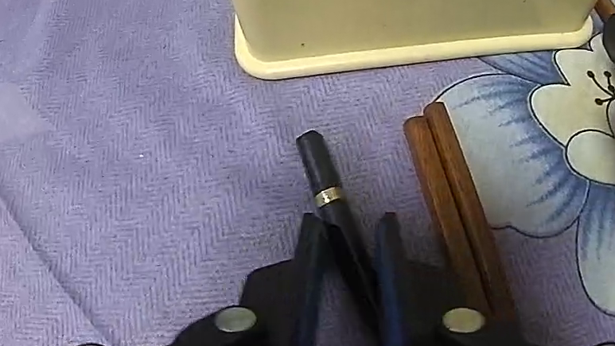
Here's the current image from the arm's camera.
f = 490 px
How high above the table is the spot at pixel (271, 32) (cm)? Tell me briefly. Measured up from the table, the spot at pixel (271, 32) is at 1.7 centimetres.
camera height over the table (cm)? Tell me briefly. The camera is 12.7 centimetres above the table.
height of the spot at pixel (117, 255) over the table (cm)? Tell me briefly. Relative to the table, the height of the spot at pixel (117, 255) is 0.0 centimetres.
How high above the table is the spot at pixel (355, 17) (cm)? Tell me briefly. Relative to the table, the height of the spot at pixel (355, 17) is 2.0 centimetres.
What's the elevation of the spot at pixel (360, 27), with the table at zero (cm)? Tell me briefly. Measured up from the table, the spot at pixel (360, 27) is at 1.5 centimetres.
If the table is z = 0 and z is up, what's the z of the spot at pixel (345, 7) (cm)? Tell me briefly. Measured up from the table, the spot at pixel (345, 7) is at 2.5 centimetres.
